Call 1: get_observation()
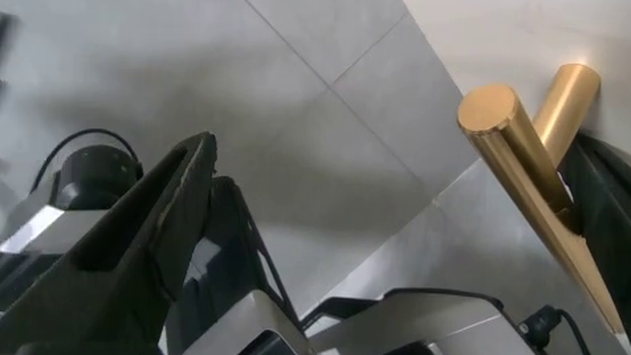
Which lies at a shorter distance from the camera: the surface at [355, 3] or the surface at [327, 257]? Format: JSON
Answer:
{"result": "surface at [355, 3]"}
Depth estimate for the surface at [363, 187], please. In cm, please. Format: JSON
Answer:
{"result_cm": 76.8}
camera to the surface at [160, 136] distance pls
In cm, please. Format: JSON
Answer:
{"result_cm": 63.0}
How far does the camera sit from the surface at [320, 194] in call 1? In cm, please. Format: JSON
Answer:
{"result_cm": 75.8}
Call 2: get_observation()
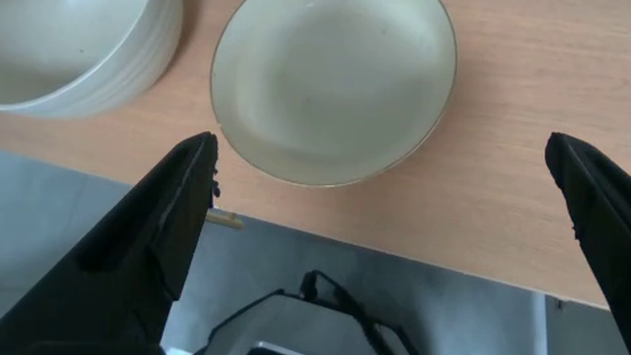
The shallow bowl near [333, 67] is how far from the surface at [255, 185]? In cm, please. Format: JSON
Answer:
{"result_cm": 8.9}
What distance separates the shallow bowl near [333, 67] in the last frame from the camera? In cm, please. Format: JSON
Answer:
{"result_cm": 27.2}
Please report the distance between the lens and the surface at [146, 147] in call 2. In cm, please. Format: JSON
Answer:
{"result_cm": 30.6}
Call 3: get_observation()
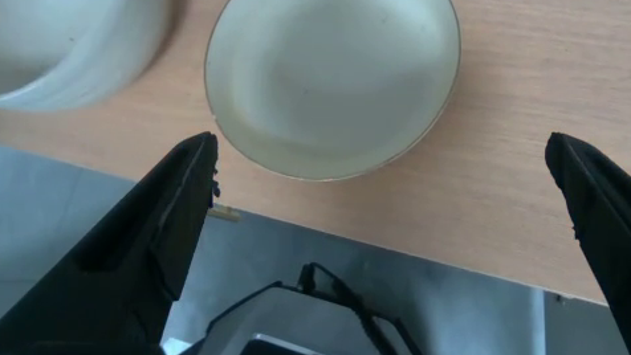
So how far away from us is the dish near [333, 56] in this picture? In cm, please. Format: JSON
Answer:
{"result_cm": 26.0}
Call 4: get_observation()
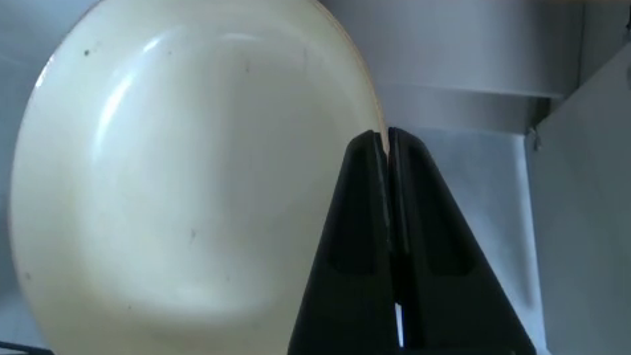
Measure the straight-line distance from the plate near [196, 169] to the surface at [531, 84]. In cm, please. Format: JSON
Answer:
{"result_cm": 46.5}
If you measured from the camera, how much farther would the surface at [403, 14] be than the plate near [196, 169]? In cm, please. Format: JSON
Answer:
{"result_cm": 37.0}
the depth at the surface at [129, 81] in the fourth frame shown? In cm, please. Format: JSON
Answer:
{"result_cm": 18.7}
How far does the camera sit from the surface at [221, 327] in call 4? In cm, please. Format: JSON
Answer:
{"result_cm": 18.0}
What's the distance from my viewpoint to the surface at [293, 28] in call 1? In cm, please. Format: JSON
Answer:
{"result_cm": 55.9}
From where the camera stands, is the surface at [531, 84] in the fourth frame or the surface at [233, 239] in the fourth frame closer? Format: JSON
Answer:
{"result": "surface at [233, 239] in the fourth frame"}
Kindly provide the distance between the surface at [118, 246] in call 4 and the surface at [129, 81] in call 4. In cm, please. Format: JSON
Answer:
{"result_cm": 6.9}
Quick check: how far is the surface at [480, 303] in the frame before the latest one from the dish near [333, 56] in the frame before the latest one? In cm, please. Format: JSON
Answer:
{"result_cm": 77.8}
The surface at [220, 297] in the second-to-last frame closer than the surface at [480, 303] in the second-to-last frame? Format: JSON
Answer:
{"result": false}
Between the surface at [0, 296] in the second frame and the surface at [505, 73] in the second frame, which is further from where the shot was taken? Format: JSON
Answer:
{"result": "surface at [0, 296] in the second frame"}
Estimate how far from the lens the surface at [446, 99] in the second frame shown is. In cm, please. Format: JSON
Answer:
{"result_cm": 22.7}
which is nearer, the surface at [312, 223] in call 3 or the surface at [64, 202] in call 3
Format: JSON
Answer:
{"result": "surface at [312, 223] in call 3"}
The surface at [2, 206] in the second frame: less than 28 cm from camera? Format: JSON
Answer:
{"result": false}
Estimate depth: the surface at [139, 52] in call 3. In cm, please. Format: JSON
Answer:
{"result_cm": 26.0}
